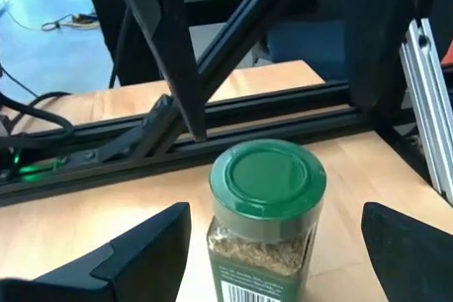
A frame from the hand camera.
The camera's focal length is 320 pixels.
(1) Suppose the lens is sharp at the distance of the round green-lidded jar at pixel x=267, y=231. Is the black frame rail at pixel x=223, y=133 blurry from being in front of the focus or behind the focus?
Solution: Behind the focus.
(2) If the image is revealed gradually from the bottom up, which of the black frame rail at pixel x=223, y=133 or the round green-lidded jar at pixel x=267, y=231 appears first?
Solution: The round green-lidded jar.
